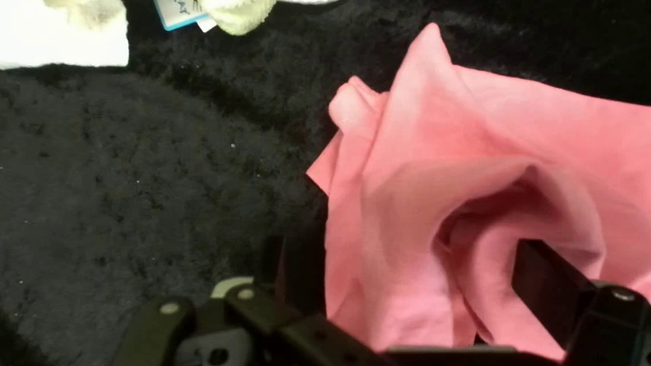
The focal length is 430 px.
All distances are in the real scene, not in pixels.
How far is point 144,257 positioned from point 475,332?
0.171 meters

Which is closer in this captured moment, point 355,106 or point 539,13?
point 355,106

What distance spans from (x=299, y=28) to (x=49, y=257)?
0.599 feet

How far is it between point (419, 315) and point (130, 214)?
165mm

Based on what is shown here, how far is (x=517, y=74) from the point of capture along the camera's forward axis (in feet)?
0.798

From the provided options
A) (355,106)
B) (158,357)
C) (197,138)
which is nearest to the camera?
(158,357)

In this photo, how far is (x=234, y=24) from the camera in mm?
210

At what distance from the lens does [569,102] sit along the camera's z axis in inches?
9.52

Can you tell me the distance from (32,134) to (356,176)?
0.172m

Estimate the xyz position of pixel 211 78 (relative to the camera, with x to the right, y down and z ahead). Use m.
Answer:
(-0.062, -0.056, 0.232)

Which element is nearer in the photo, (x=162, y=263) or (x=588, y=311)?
(x=588, y=311)

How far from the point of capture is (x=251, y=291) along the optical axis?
0.376ft

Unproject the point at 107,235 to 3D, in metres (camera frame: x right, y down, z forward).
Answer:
(-0.118, 0.028, 0.229)

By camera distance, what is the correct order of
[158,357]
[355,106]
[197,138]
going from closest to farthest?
[158,357] → [355,106] → [197,138]

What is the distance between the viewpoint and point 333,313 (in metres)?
0.220

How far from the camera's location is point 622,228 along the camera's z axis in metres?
0.197

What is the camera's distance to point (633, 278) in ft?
0.590

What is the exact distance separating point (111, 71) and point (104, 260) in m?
0.101

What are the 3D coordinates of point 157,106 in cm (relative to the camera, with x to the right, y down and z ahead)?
(-9.0, -4.1, 23.0)

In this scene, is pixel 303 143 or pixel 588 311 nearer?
pixel 588 311

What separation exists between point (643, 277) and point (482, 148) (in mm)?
85

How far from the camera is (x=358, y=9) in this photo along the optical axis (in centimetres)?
23.6

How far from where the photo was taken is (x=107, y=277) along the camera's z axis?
230mm
